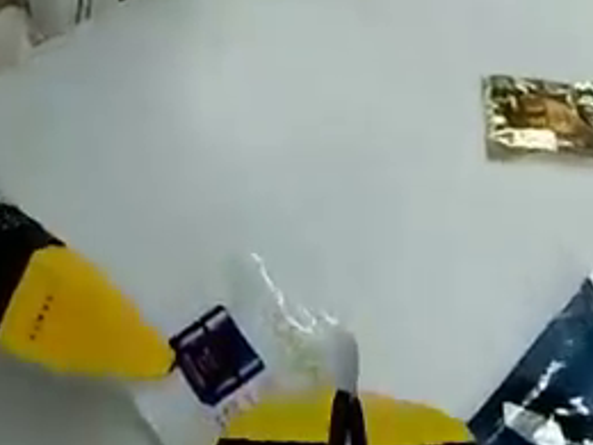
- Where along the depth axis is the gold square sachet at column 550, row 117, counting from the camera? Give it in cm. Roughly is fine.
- 21 centimeters
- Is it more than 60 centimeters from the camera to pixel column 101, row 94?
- no
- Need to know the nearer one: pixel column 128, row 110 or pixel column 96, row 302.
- pixel column 96, row 302
